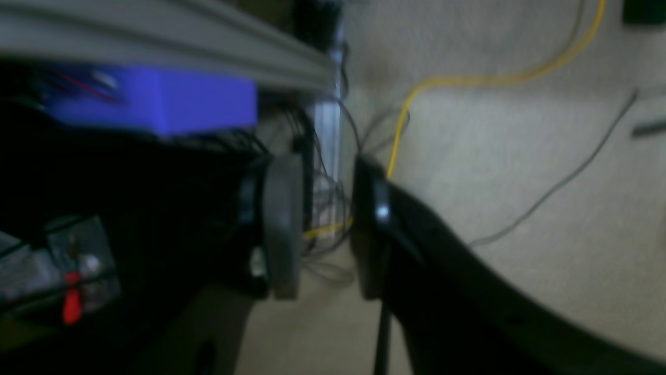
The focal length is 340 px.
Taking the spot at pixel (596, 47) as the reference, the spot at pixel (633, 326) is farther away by 4 in.
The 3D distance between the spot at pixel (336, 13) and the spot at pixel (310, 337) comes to 34 in.
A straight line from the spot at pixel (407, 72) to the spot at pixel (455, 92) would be 4 in long.
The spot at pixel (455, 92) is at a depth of 30 in.
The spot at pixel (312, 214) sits 34 in from the camera.
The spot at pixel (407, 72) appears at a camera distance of 31 in.
